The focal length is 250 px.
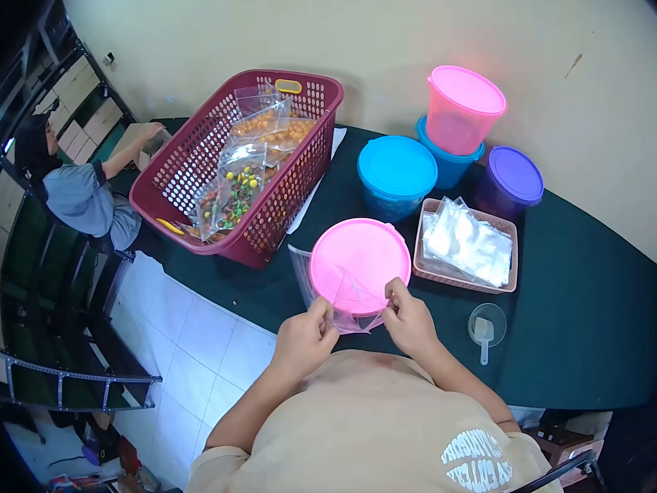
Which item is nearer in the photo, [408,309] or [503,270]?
[408,309]

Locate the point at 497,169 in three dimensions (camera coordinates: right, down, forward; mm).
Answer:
(485, -228, 588)

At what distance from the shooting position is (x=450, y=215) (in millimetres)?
652

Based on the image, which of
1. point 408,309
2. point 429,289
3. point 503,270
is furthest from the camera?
point 429,289

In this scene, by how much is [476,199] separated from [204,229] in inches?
34.14

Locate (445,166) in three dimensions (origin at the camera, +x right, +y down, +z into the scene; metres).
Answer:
(0.388, -0.272, 0.752)

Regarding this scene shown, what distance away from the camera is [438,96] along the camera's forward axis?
0.52 metres

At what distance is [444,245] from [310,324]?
48.0 cm

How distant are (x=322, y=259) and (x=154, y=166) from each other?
0.56 metres

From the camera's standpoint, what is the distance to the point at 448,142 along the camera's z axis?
0.61m

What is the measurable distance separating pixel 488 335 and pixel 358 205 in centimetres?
54.2

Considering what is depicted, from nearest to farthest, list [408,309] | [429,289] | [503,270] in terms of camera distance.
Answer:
[408,309]
[503,270]
[429,289]

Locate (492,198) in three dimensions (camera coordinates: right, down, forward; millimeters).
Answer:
(548, -164, 705)

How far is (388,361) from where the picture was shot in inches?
15.90

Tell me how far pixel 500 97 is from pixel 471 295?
567 mm

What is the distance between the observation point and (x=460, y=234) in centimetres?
64.9

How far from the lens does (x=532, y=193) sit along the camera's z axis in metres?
0.55

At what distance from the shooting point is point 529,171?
56.8 centimetres

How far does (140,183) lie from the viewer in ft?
1.75

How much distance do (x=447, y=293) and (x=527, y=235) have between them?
1.143 feet

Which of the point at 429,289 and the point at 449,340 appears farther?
the point at 429,289

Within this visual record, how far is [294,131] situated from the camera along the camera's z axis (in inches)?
26.62
